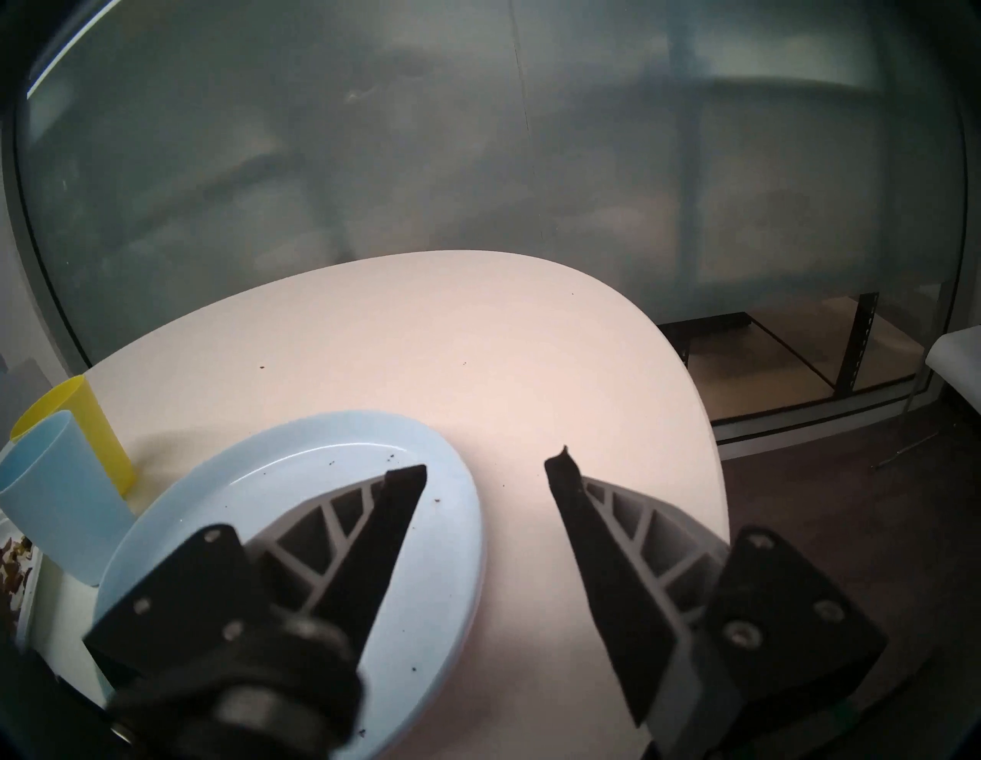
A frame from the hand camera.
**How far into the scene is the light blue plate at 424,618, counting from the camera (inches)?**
5.2 inches or so.

